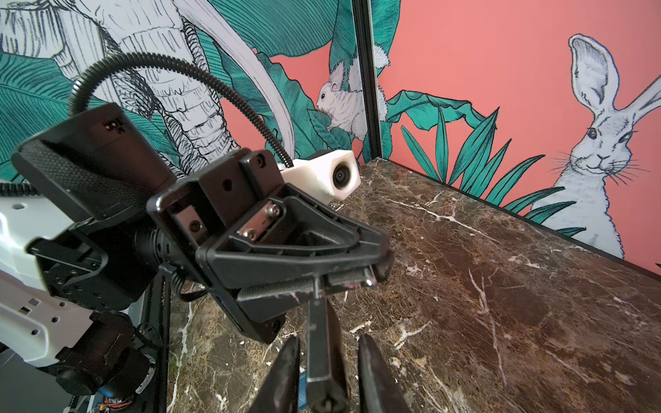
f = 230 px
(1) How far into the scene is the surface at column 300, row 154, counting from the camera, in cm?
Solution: 72.4 cm
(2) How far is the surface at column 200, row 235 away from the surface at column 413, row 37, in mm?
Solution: 651 mm
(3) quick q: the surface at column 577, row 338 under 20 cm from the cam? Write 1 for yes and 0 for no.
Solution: 0
